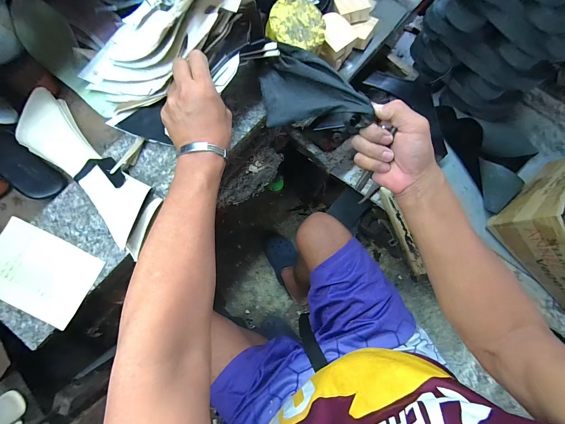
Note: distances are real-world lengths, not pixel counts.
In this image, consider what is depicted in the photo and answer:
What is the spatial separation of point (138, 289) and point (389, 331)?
1.461 feet

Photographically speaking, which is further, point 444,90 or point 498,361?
point 444,90

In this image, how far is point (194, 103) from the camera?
332mm

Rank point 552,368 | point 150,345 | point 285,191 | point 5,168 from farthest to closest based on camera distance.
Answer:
point 285,191
point 5,168
point 552,368
point 150,345

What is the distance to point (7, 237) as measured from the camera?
41.0 cm

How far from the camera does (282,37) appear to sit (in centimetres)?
40.2

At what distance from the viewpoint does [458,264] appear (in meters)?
0.345

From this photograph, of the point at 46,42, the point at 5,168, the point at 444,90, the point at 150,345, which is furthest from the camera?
the point at 444,90

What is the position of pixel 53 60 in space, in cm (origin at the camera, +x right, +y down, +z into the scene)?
(-40.1, -26.6, 45.9)

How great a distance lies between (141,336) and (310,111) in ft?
1.061

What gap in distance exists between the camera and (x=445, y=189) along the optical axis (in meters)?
0.346

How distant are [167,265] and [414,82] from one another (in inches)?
23.93

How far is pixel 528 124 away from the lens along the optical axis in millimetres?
654

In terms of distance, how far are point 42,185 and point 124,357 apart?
382 millimetres

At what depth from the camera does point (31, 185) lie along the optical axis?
41.9 cm

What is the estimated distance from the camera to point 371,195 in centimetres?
62.0

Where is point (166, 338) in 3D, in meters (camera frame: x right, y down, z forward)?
(-0.095, 0.103, 0.214)

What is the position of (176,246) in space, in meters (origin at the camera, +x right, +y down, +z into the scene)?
(-0.106, 0.034, 0.261)

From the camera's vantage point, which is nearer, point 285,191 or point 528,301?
point 528,301

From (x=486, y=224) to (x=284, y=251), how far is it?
2.054 feet

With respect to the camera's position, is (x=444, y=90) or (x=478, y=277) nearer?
(x=478, y=277)

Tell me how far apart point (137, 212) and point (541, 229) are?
2.322ft

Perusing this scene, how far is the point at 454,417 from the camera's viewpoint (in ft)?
0.823
